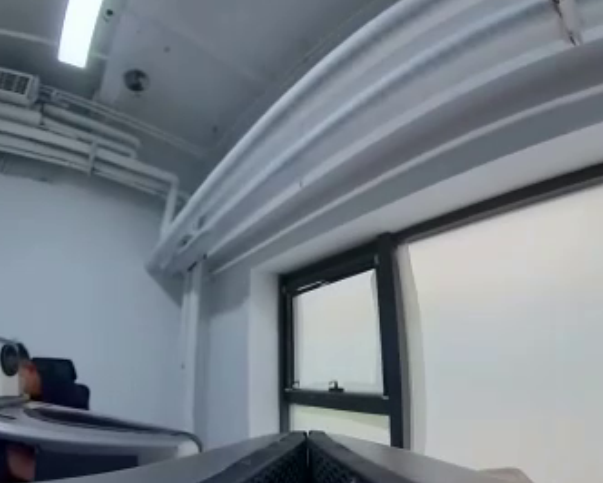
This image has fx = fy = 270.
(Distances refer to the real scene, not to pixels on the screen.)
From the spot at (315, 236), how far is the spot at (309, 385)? It comes to 0.98 metres.
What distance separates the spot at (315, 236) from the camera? About 1.49 metres.
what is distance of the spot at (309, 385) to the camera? 1.63 metres from the camera.
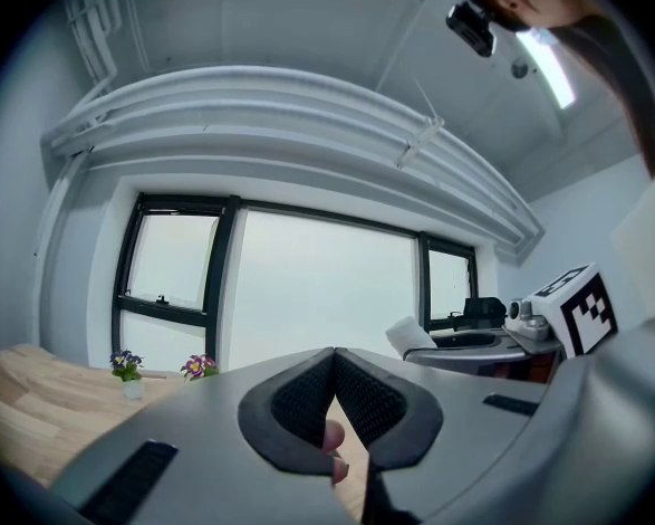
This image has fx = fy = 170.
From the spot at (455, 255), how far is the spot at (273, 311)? It comes to 1.89 metres.
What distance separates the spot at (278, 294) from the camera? About 1.14 metres.
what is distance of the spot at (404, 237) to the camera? 1.49 metres from the camera.
